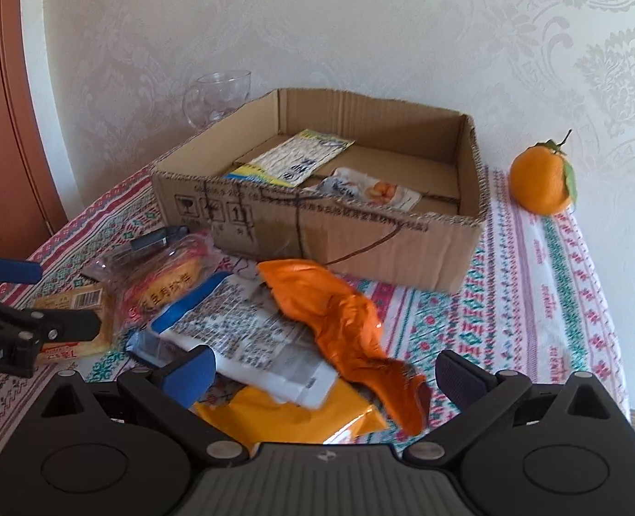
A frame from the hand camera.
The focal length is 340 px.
Seen from the camera, the yellow-edged noodle pack @ (294, 160) lies at a depth of 14in.
Of the yellow pack @ (288, 416) and the cardboard box @ (338, 236), the one with the larger depth is the cardboard box.
From the camera's viewpoint, the closer of the spot at (474, 448) and the small white snack pack @ (370, 190) is the spot at (474, 448).
The spot at (568, 170) is more remote from the camera than the spot at (189, 242) by 3in.
In the real scene, the yellow pack @ (288, 416) and the yellow-edged noodle pack @ (294, 160) are separated by 10in, point to point.
The photo places the orange foil bag @ (338, 319) at a depth of 7in.
In this image, the depth of the spot at (300, 313) is roughly 8in.
